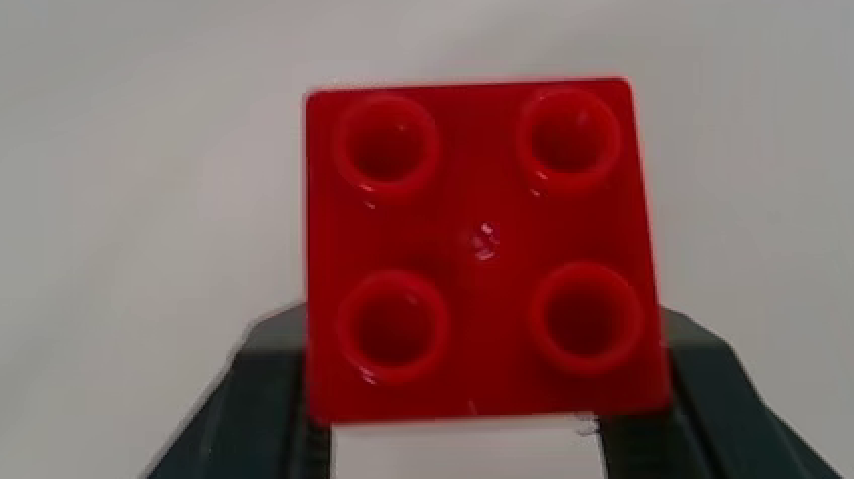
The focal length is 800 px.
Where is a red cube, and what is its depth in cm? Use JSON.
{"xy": [482, 268], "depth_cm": 7.1}
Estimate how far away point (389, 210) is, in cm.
7.2
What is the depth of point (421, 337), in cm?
6.9
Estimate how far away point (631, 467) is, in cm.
7.9
